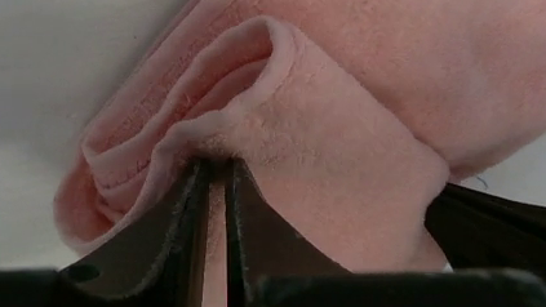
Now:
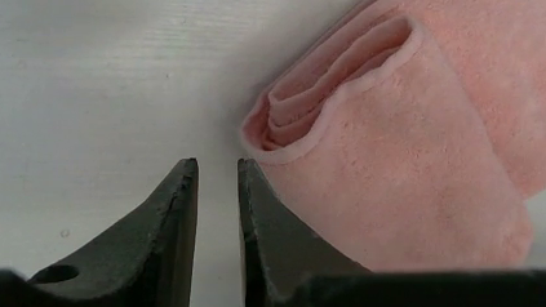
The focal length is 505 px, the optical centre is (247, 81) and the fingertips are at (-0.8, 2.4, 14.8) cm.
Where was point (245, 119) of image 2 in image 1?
[59, 185]
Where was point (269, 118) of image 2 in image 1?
[93, 177]
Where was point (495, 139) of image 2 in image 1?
[427, 137]
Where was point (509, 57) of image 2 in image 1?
[438, 28]
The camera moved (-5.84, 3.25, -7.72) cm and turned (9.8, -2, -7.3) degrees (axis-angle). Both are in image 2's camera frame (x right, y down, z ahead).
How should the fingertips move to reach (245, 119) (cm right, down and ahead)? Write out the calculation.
Same point in image 1: (59, 185)
Lens distortion: small
With the camera's turn undone = (59, 185) rotated by (-9.8, 2, 7.3) degrees = (53, 252)
Parallax in x = 53 - 245 = -192 px
Pixels from centre = 53 - 247 = -194 px
Depth = (focal length × move right - pixels from centre × move ahead) / parallax = (505 × (-5.84) - (-194) × (-7.72)) / (-192) = (-2949.2 - 1497.68) / (-192) = -4446.88 / (-192) = 23.2 cm
Right of the camera = (x - centre x) × depth / focal length = (245 - 247) × 23.2 / 505 = -0.1 cm
Down from the camera = (y - centre y) × depth / focal length = (119 - 81) × 23.2 / 505 = 1.7 cm
Offset = (right, down, depth) - fingertips = (-0.1, 1.7, 23.2) - (-0.8, 2.4, 14.8) = (0.7, -0.7, 8.4) cm
Would closing now pinch that exact spot? no
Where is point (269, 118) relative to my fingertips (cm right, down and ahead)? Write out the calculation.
Same point in image 1: (93, 177)
Lens distortion: small
With the camera's turn undone = (93, 177) rotated by (-9.8, 2, 7.3) degrees = (89, 248)
Parallax in x = 89 - 269 = -180 px
Pixels from centre = 89 - 247 = -158 px
Depth = (focal length × move right - pixels from centre × move ahead) / parallax = (505 × (-5.84) - (-158) × (-7.72)) / (-180) = (-2949.2 - 1219.76) / (-180) = -4168.96 / (-180) = 23.2 cm
Right of the camera = (x - centre x) × depth / focal length = (269 - 247) × 23.2 / 505 = 1.0 cm
Down from the camera = (y - centre y) × depth / focal length = (118 - 81) × 23.2 / 505 = 1.7 cm
Offset = (right, down, depth) - fingertips = (1.0, 1.7, 23.2) - (-0.8, 2.4, 14.8) = (1.8, -0.7, 8.4) cm
Would closing now pinch that exact spot? no
